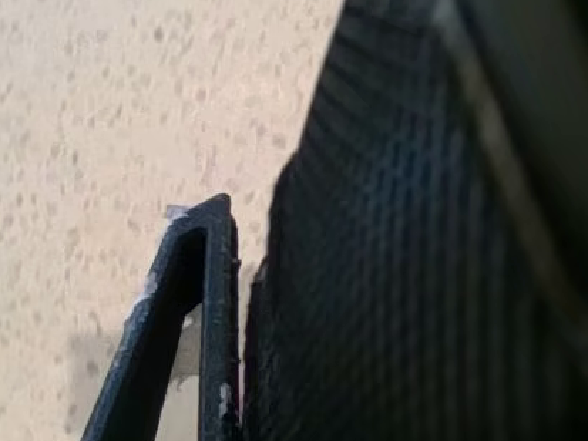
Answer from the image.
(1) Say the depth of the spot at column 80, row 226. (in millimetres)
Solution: Roughly 264 millimetres.
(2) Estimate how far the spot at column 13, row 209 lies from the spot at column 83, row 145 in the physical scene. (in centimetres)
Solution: Roughly 2.9 centimetres.
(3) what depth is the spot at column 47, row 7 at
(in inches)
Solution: Roughly 11.8 inches.
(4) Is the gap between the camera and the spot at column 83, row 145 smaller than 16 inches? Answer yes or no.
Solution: Yes.
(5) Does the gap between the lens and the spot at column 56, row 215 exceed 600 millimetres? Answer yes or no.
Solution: No.
